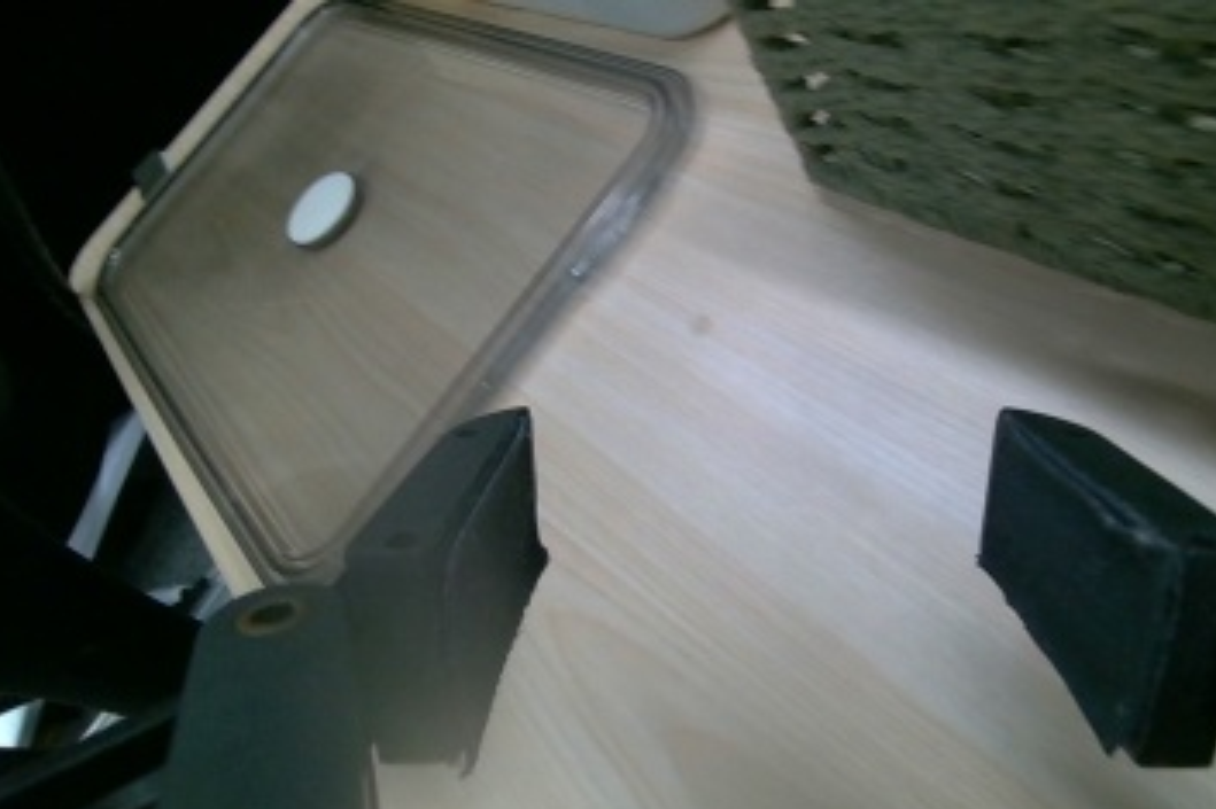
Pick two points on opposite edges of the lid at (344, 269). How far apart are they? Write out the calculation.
True size ≈ 20.4 cm
Edges: (187, 453), (542, 41)
Size in the image = sqrt((542 - 187)^2 + (453 - 41)^2) = 544 px
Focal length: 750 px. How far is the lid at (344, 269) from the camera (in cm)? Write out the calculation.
Depth = focal length * true size / size in the image = 750 * 20.4 / 544 = 28.1 cm
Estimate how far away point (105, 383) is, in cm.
121.1
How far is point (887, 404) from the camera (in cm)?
16.4
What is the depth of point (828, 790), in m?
0.14
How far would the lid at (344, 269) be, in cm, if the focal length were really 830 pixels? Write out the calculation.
Depth = focal length * true size / size in the image = 830 * 20.4 / 544 = 31.1 cm
